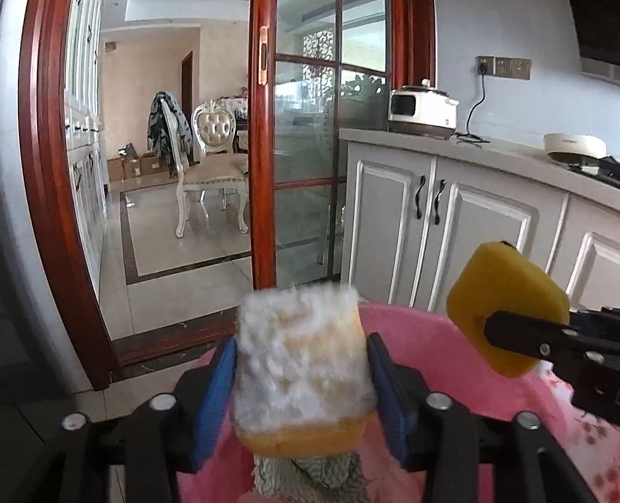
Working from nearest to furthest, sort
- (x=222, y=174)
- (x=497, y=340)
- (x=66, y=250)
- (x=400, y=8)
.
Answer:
1. (x=497, y=340)
2. (x=66, y=250)
3. (x=400, y=8)
4. (x=222, y=174)

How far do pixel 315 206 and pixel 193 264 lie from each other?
3.104 feet

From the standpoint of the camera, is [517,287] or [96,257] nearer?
[517,287]

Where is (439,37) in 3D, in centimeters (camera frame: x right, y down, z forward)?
(62.0, -102.4, 115.6)

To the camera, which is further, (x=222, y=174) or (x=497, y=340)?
(x=222, y=174)

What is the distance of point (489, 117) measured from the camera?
1091 mm

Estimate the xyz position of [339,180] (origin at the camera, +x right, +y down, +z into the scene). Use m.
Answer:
(0.129, -0.307, 1.330)

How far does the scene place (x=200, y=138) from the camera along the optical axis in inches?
118.18

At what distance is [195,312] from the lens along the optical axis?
138.7cm

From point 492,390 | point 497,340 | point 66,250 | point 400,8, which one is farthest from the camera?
point 400,8

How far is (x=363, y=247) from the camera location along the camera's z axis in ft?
3.737

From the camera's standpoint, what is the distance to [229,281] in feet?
5.454

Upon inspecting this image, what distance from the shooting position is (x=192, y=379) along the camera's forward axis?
8.6cm

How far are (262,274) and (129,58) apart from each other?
4.921 metres

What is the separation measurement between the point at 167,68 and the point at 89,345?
5.078 meters

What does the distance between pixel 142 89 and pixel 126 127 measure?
2.227 feet

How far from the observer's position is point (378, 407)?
0.298ft

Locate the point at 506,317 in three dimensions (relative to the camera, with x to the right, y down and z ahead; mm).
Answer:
(96, 31, 129)

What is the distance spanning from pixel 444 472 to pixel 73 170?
5.150 ft

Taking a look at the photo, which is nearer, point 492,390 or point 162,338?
point 492,390

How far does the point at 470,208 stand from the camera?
73.3 cm

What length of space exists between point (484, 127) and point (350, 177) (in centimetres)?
65.7

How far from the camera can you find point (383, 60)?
125.5 cm
